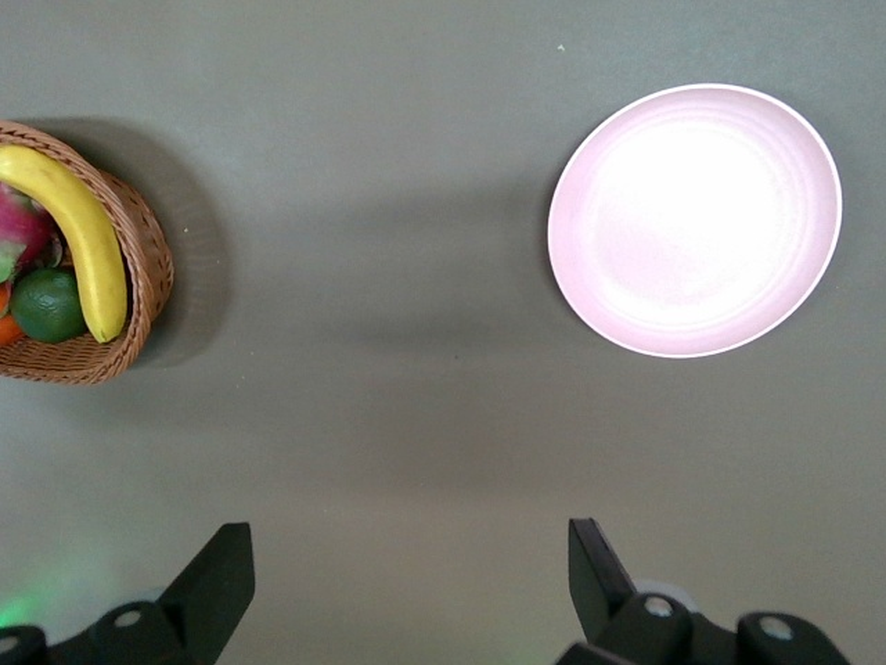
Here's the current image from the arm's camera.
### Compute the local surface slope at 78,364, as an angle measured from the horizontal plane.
53 degrees

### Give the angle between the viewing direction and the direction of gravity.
25 degrees

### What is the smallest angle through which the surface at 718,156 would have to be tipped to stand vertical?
88 degrees

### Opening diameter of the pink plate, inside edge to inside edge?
0.18 meters

